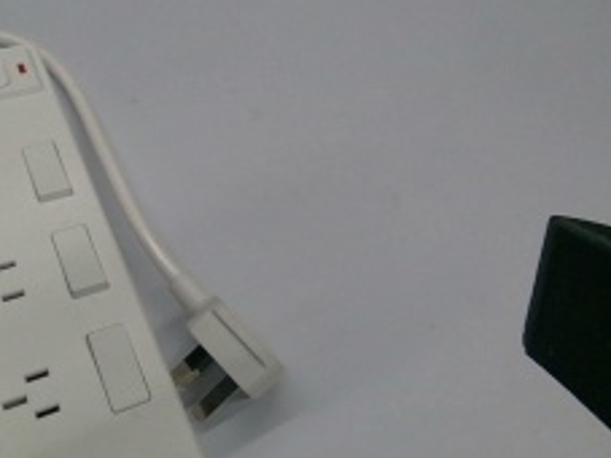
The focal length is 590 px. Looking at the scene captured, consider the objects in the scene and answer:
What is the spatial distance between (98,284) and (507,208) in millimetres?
210

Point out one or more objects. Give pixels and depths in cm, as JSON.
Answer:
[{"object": "plug", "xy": [227, 359], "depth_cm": 19.8}, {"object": "strip", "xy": [25, 313], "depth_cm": 19.2}]

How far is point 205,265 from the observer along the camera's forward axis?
24.9 cm

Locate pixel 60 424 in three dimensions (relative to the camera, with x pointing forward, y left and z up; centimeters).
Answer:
(17.7, 7.8, -6.3)

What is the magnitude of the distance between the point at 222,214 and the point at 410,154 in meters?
0.11

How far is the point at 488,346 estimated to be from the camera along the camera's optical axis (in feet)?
0.88

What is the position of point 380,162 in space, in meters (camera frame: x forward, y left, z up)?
(0.309, -0.037, 0.034)

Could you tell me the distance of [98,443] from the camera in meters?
0.18

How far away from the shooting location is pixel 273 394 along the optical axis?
22.8 centimetres

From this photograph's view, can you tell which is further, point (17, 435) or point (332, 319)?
point (332, 319)

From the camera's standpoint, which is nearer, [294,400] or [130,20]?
[294,400]

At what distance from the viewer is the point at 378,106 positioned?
332 mm

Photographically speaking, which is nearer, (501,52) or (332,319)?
(332,319)

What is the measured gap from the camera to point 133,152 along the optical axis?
0.27 metres

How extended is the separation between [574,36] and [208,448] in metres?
0.36

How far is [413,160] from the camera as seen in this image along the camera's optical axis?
317 millimetres

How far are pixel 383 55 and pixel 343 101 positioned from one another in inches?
1.99

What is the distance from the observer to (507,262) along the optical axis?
0.975 feet
